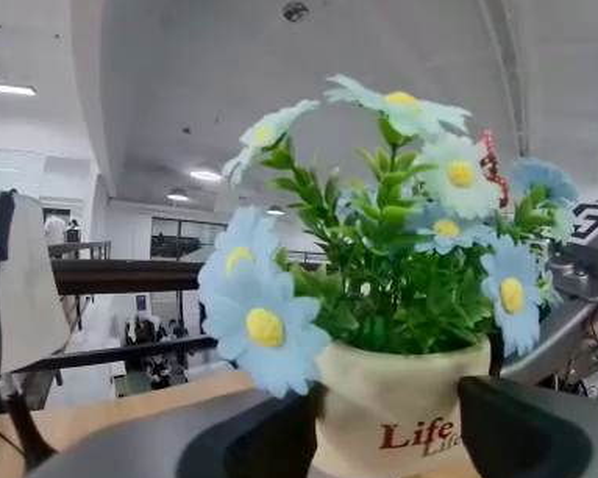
What distance is pixel <486, 71> from the camera at? Reply in plain English.
Answer:
The picture puts pixel <486, 71> at a depth of 1.99 meters.
how far between pixel <530, 116> and pixel <486, 71>
Reply in plain English.
Answer:
The Euclidean distance from pixel <530, 116> to pixel <486, 71> measures 1.04 meters.
Looking at this photo, would you say pixel <288, 78> is nearer to the camera than pixel <175, 277>?
Answer:
Nope
